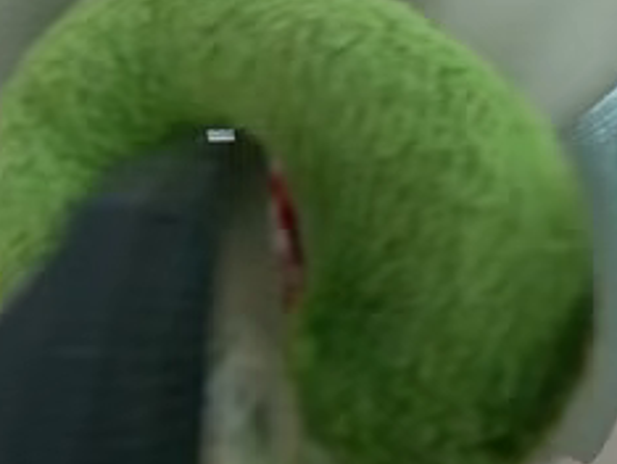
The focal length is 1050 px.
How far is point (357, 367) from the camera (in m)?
0.09
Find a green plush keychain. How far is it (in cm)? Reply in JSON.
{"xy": [341, 180], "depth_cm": 8.8}
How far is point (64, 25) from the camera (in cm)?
10.9
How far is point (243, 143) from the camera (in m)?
0.10
